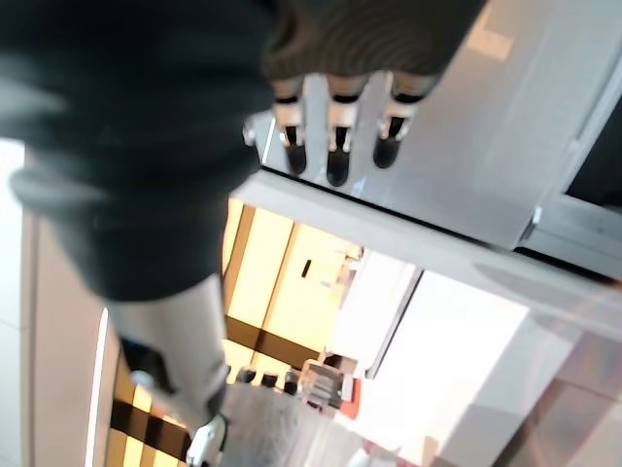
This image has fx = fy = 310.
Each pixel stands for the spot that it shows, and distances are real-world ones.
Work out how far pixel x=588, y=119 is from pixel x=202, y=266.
41.5 cm

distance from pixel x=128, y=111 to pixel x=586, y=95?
42.9 cm

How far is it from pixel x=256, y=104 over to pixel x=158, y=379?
12.1 cm

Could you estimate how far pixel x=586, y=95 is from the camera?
30.5 cm

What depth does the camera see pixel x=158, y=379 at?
13.3 cm

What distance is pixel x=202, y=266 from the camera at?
10.2 cm

